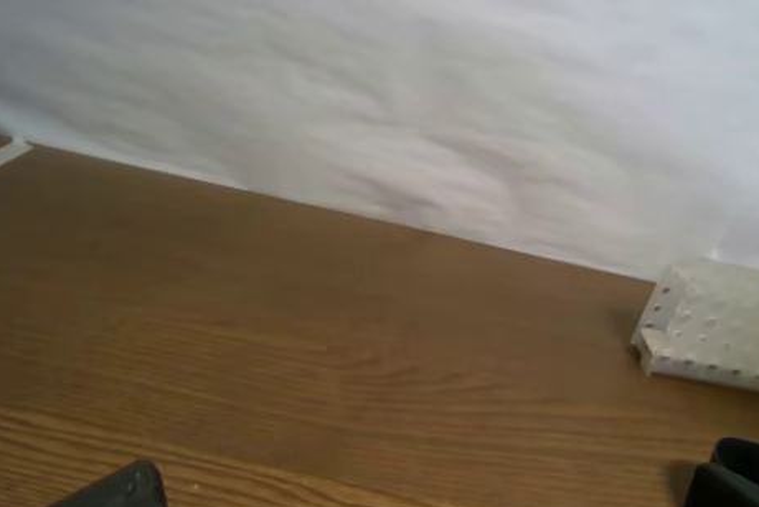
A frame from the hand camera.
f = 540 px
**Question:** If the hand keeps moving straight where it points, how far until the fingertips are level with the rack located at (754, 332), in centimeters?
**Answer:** 33.0 cm

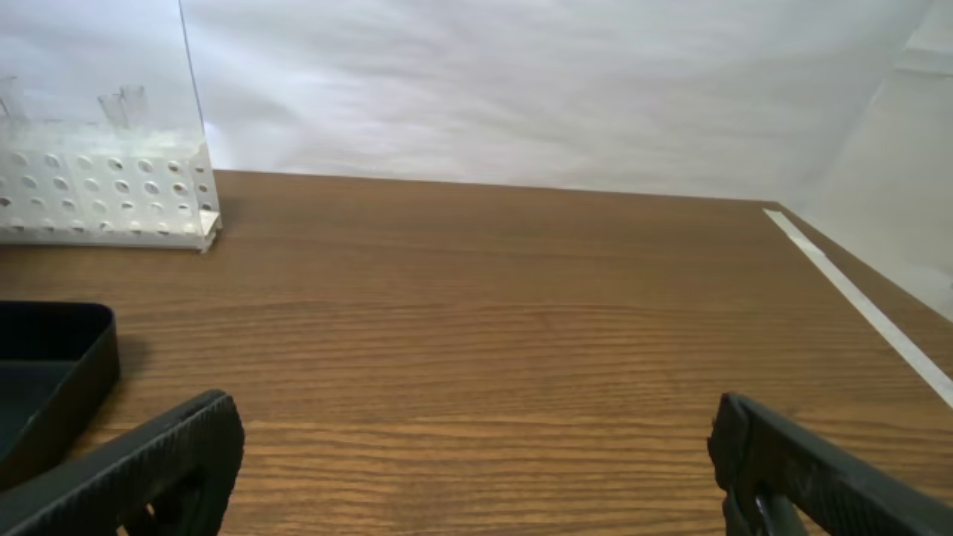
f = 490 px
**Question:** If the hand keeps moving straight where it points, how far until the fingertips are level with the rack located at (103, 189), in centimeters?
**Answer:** 30.0 cm

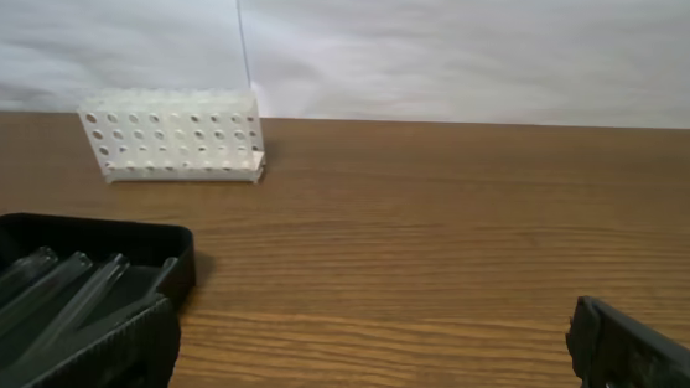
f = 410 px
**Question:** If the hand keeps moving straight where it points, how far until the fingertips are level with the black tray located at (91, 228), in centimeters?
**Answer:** 20.9 cm

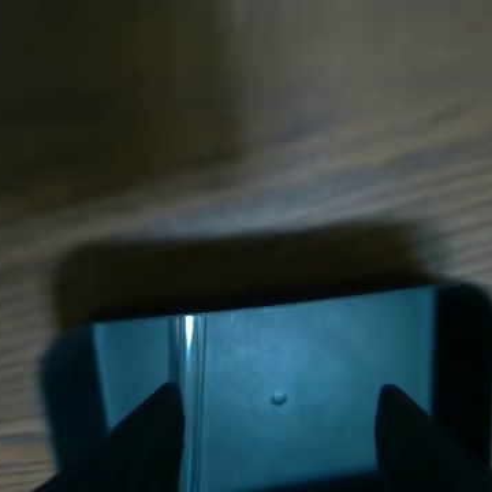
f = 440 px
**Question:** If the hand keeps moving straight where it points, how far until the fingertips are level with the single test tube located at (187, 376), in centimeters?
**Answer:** 8.6 cm

